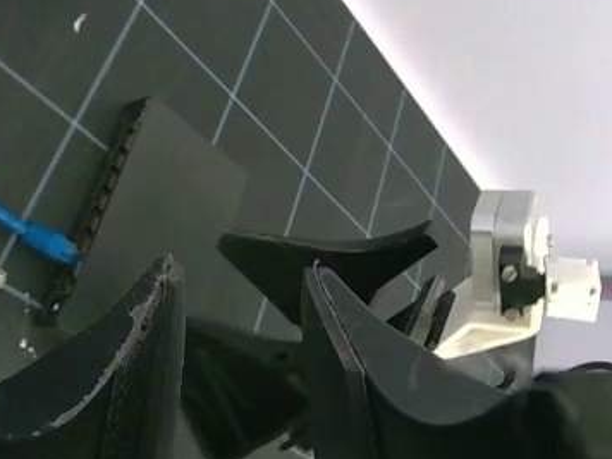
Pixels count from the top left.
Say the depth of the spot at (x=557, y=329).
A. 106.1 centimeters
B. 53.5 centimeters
A. 106.1 centimeters

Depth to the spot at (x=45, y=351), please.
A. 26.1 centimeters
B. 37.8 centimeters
B. 37.8 centimeters

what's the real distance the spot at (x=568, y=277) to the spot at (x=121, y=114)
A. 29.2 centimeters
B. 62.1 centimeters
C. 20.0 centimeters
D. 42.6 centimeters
A. 29.2 centimeters

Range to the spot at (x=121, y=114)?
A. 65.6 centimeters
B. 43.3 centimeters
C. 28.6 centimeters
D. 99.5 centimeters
B. 43.3 centimeters

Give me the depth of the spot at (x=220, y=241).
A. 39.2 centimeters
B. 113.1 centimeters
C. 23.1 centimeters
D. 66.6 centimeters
A. 39.2 centimeters

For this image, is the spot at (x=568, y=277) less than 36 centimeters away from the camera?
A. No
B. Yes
B. Yes

